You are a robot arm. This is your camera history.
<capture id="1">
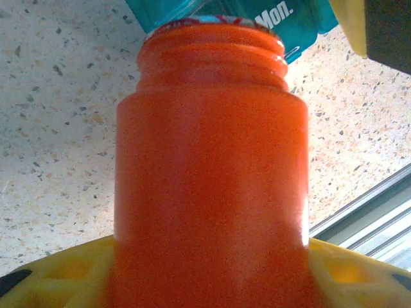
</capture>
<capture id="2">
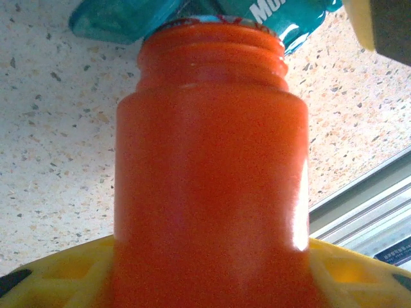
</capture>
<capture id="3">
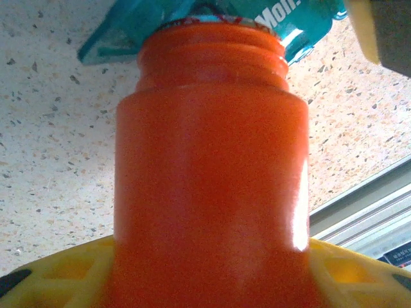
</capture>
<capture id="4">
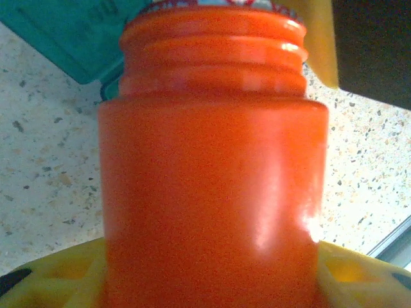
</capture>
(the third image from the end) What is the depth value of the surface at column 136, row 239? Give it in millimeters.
63 mm.
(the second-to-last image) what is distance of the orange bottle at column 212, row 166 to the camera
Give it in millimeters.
54 mm.
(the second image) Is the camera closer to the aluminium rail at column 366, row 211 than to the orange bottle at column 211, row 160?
No.
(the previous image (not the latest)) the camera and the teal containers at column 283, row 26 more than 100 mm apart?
No.
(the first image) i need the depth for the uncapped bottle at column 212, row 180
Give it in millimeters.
52 mm.
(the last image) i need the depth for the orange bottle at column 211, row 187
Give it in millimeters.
46 mm.
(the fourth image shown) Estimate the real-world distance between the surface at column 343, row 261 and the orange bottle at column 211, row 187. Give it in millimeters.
47 mm.
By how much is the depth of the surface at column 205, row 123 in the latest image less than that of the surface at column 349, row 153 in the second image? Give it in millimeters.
129 mm.
